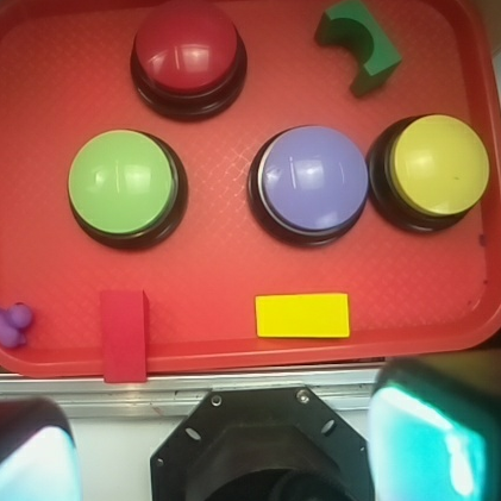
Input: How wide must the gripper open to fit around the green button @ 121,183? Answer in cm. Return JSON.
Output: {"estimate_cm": 7.8}
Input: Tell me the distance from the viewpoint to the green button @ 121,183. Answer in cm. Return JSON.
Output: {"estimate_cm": 28.4}
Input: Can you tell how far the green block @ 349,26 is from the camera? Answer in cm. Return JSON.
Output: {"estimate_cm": 28.8}
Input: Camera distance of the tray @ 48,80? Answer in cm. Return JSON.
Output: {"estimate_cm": 31.6}
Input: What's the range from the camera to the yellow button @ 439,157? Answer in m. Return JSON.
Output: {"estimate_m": 0.275}
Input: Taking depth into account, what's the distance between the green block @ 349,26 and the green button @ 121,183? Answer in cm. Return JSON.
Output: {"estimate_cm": 21.0}
